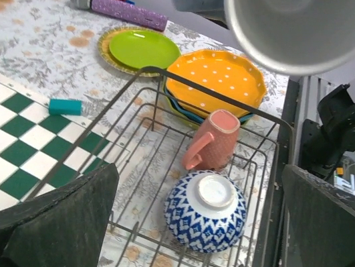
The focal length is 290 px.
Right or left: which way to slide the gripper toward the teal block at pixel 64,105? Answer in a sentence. Measured against the claw, the teal block at pixel 64,105 lies left.
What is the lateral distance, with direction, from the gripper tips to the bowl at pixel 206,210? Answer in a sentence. The lateral move that lines the hand up with the bowl at pixel 206,210 is 0.7 cm to the right.
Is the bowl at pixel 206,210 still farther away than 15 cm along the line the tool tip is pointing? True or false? False.
